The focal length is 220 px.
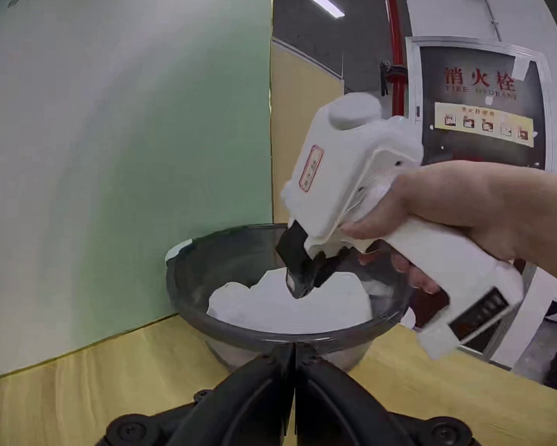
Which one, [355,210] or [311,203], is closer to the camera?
[355,210]

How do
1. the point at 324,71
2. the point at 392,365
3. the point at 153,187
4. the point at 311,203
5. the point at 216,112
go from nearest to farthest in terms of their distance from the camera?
1. the point at 311,203
2. the point at 392,365
3. the point at 153,187
4. the point at 216,112
5. the point at 324,71

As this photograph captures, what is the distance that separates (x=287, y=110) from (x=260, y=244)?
0.376 m

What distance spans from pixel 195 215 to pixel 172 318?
0.214 m

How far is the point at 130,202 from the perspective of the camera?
32.5cm

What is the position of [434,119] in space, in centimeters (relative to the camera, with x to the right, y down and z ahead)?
(64.4, -46.0, 71.2)

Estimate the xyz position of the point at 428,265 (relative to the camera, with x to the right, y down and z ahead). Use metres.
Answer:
(0.092, 0.024, 0.112)

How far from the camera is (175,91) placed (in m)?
0.344

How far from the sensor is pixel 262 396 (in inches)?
2.43

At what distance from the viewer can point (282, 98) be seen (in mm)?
547

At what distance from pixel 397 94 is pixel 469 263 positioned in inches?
53.95

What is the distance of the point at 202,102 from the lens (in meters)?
0.386

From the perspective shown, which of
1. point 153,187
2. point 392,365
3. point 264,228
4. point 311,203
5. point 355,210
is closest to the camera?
point 355,210

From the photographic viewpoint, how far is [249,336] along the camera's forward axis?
0.168 meters

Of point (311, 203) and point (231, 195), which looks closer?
point (311, 203)

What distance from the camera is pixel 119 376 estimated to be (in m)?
0.226

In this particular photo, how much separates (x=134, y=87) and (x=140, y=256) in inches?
12.02

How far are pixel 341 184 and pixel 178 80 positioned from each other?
1.286 ft

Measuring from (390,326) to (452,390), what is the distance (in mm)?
210

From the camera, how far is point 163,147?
352 millimetres

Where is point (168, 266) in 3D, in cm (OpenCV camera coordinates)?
(-16.1, 6.0, 29.3)

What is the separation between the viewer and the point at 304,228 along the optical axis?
0.666 ft

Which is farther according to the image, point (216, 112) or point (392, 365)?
point (216, 112)
